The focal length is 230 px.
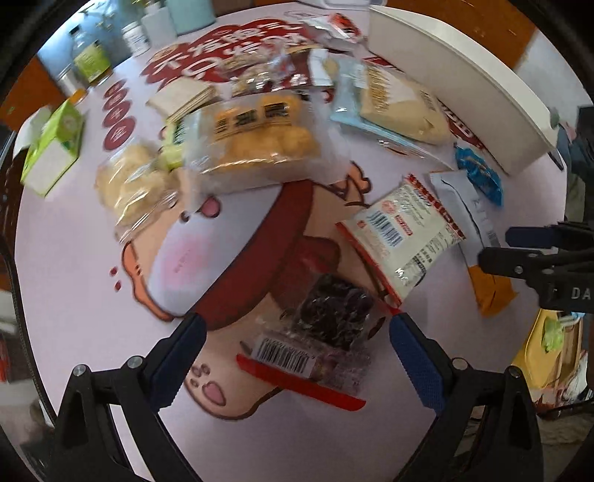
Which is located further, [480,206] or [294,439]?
[480,206]

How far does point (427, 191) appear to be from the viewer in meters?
0.155

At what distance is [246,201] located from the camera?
0.547 feet

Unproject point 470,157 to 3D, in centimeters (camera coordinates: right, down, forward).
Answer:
(16.9, -9.1, 15.9)

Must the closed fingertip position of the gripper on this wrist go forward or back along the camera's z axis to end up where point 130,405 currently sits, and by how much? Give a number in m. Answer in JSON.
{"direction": "back", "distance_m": 0.089}

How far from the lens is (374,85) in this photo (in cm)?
16.5

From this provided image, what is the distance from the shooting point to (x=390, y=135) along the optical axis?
0.530 ft

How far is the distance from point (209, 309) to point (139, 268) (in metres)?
0.072

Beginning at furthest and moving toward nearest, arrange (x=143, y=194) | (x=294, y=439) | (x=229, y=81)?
1. (x=229, y=81)
2. (x=143, y=194)
3. (x=294, y=439)

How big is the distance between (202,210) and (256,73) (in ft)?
0.467

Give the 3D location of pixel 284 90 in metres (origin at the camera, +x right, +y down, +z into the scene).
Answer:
(-0.009, -0.135, 0.157)

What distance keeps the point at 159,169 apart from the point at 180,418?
0.648ft

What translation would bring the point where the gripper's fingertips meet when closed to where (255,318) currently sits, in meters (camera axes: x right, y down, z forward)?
(-0.026, 0.009, 0.014)

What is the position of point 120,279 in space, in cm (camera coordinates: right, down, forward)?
(-14.6, 2.4, 14.9)

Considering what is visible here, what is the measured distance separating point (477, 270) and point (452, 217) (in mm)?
50

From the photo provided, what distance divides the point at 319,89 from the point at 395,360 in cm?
22.0

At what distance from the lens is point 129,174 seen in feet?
0.470

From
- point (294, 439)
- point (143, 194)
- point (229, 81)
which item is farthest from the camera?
point (229, 81)

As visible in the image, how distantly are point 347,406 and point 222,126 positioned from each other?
211 millimetres

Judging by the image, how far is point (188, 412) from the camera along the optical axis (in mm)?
123

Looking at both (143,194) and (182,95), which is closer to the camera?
(143,194)

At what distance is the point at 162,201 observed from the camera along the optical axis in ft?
0.513

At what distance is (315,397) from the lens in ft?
0.413

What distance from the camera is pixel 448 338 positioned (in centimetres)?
13.8

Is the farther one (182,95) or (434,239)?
(182,95)

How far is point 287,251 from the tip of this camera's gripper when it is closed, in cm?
4.4

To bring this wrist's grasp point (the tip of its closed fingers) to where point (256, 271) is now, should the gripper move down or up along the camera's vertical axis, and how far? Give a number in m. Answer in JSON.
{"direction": "up", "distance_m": 0.021}
